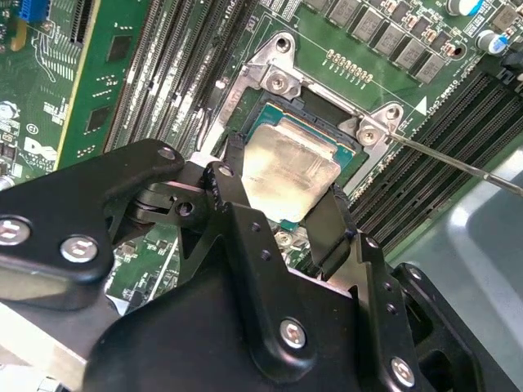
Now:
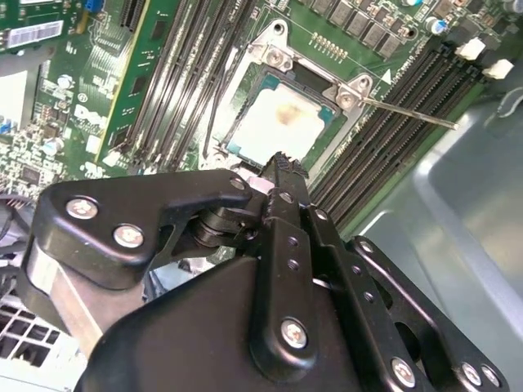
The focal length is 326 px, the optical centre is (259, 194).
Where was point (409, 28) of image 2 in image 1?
[456, 45]
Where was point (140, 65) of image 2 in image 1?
[96, 95]
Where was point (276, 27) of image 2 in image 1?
[280, 42]
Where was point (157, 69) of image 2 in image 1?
[124, 94]
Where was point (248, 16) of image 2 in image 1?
[242, 28]
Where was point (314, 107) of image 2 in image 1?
[327, 147]
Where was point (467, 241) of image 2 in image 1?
out of view
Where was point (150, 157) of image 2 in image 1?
hidden
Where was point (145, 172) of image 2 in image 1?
hidden
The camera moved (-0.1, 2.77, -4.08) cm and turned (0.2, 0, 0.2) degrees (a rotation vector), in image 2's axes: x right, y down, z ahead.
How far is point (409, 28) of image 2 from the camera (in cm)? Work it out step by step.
Match in image 1: (456, 45)
Lens distortion: small
Without the rotation = (456, 45) rotated by (-0.2, 0, -0.2) degrees = (455, 46)
Shift in x = 455 - 409 = 46 px
Pixels from centre = 455 - 259 = 196 px
Depth = (focal length * move right - pixels from centre * move ahead) / shift = (326 * (-0.1) - 196 * (-4.08)) / 46 = (-32.6 - (-799.68)) / 46 = 767.08 / 46 = 16.7 cm
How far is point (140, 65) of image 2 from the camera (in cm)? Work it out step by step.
Match in image 1: (96, 95)
Lens distortion: small
Without the rotation = (96, 95) rotated by (-0.2, 0, -0.2) degrees = (96, 97)
Shift in x = 96 - 140 = -44 px
Pixels from centre = 96 - 259 = -163 px
Depth = (focal length * move right - pixels from centre * move ahead) / shift = (326 * (-0.1) - (-163) * (-4.08)) / (-44) = (-32.6 - 665.04) / (-44) = -697.64 / (-44) = 15.9 cm
